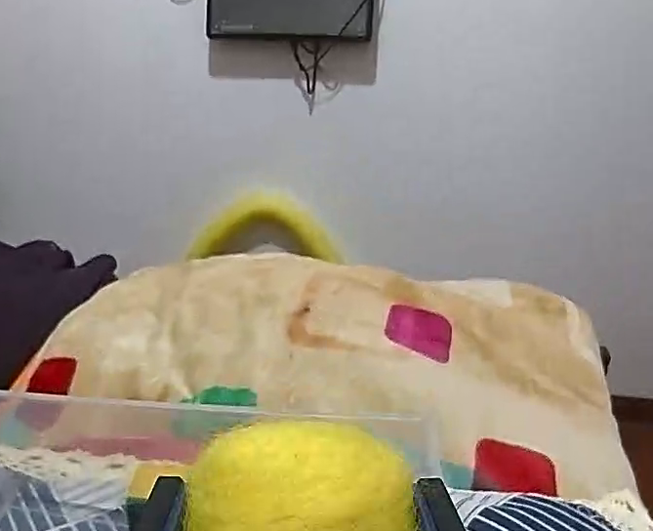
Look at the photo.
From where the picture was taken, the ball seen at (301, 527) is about nine centimetres away.
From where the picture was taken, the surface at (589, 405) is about sixty-seven centimetres away.
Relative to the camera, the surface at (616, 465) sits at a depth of fifty-eight centimetres.
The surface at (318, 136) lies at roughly one hundred forty-eight centimetres from the camera.
